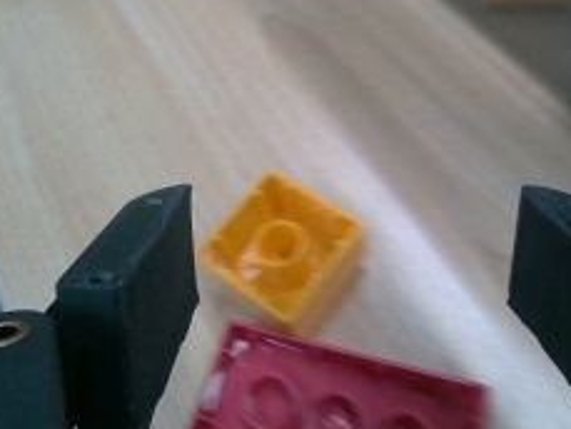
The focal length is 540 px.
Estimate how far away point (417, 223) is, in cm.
15.9
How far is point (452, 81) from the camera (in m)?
0.185
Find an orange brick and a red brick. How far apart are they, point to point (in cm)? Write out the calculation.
Orange brick: pixel (283, 253), depth ≈ 14.1 cm
Red brick: pixel (340, 420), depth ≈ 12.4 cm
Difference across the image ≈ 3.9 cm
Depth difference = 14.1 − 12.4 = 1.7 cm
Straight-line distance = √(difference across the image² + depth difference²) = √(3.9² + 1.7²) = 4.3 cm
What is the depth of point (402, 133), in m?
0.176
